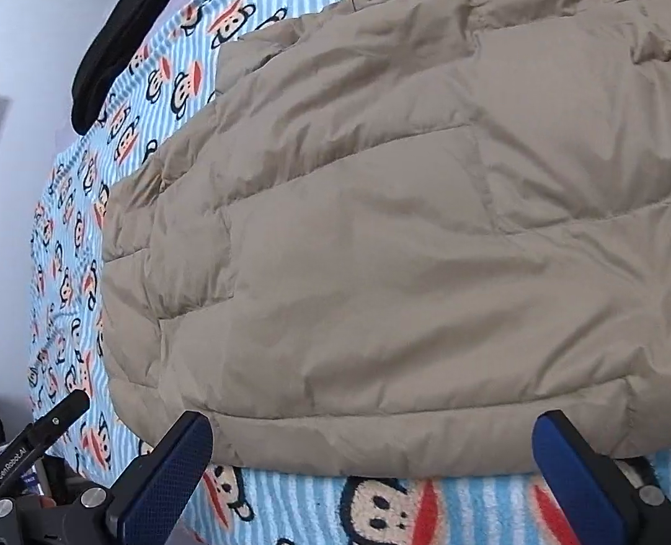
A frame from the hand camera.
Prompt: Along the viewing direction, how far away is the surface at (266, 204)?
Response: 20.0 cm

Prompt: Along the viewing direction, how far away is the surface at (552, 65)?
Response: 13.5 cm

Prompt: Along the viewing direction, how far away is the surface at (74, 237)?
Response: 60.1 cm

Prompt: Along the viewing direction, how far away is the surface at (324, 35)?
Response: 19.0 cm

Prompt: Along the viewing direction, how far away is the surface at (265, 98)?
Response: 21.8 cm

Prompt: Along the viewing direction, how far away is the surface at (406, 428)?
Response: 14.9 cm

